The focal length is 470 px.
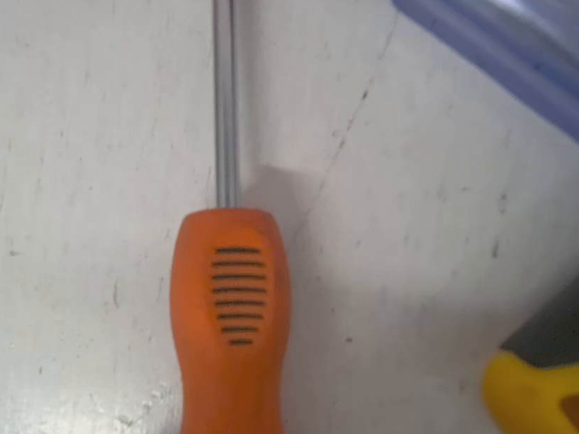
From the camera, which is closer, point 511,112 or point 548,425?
point 548,425

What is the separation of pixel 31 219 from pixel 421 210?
0.277ft

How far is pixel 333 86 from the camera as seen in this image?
9.9cm

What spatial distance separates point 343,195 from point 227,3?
1.73 inches

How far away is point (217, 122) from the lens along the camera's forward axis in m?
0.095

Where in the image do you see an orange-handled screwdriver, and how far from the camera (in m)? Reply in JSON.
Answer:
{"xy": [235, 368], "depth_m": 0.078}

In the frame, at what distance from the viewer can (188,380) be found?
0.259 ft

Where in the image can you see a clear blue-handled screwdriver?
(570, 30)

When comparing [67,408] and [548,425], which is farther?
[67,408]

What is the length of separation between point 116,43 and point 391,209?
0.221 feet

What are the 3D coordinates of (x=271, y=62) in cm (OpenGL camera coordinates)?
(-0.4, 2.9, -10.0)

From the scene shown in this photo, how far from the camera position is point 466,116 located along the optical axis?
9.7 centimetres

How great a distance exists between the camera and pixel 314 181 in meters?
0.098

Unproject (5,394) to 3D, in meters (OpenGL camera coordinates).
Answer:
(-0.068, -0.040, -0.100)

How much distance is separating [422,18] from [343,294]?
4.8cm

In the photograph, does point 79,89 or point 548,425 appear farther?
point 79,89

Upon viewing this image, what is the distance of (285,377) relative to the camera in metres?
0.096

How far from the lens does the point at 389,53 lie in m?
0.099

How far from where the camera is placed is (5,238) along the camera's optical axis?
0.334 ft
